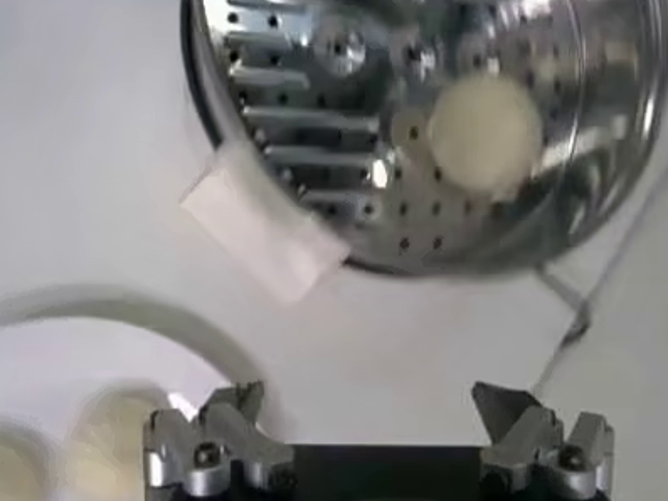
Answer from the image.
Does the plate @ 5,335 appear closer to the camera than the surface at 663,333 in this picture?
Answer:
yes
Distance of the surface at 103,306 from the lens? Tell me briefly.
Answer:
Its depth is about 17.3 in.
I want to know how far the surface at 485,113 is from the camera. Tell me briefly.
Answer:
13.6 in, roughly.
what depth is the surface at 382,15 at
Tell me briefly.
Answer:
Approximately 14.4 in.
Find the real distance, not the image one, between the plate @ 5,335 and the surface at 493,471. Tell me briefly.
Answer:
Roughly 14.6 in in a straight line.
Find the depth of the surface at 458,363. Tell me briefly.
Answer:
Maybe 21.0 in.
